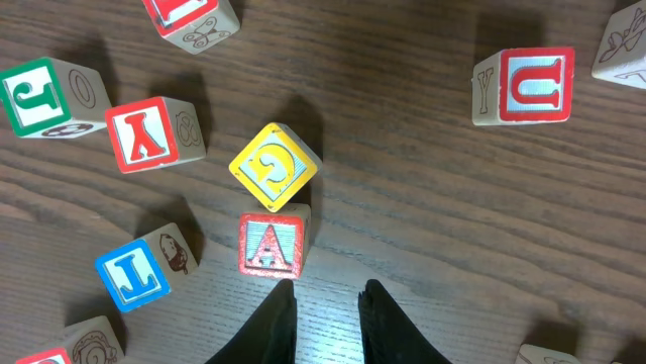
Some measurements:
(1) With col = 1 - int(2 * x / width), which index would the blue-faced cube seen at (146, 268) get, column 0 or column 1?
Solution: column 1
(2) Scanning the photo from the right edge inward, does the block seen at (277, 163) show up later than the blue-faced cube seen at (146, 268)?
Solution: no
